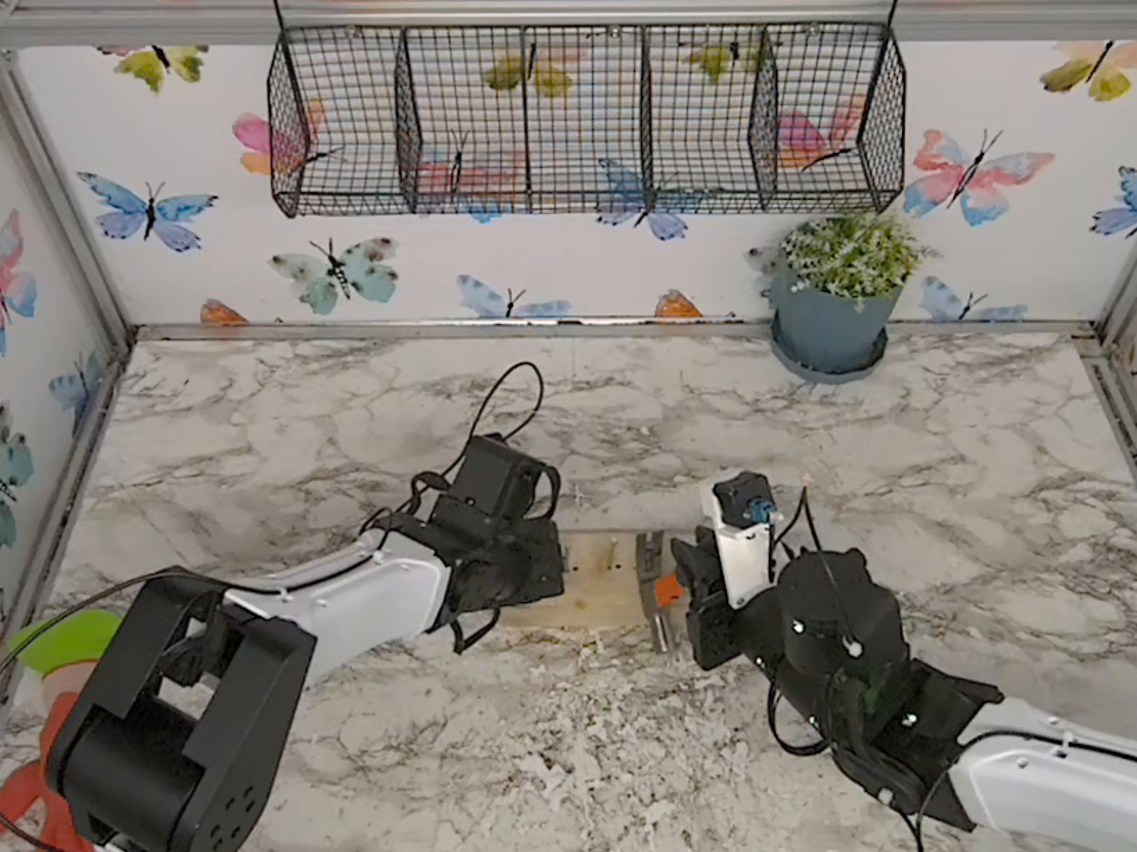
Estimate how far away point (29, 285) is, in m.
1.10
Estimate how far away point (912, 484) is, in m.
1.10
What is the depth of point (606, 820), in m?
0.88
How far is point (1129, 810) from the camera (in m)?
0.52
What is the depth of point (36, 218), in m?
1.09
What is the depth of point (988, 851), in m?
0.86
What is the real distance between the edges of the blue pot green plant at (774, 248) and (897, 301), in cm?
14.0
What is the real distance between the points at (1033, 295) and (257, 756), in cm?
107.1
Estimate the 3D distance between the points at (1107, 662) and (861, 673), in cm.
47.8
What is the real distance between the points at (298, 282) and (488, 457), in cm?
55.7
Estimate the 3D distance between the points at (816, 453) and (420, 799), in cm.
54.1
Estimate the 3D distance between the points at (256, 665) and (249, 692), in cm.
1.3
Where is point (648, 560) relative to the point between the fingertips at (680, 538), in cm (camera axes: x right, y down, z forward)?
-1.5, 3.3, 12.7
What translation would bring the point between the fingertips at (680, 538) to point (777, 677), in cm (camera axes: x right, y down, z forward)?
5.1, 7.9, -13.0
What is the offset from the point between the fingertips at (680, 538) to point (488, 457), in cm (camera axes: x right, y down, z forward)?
-14.8, -6.5, -5.2
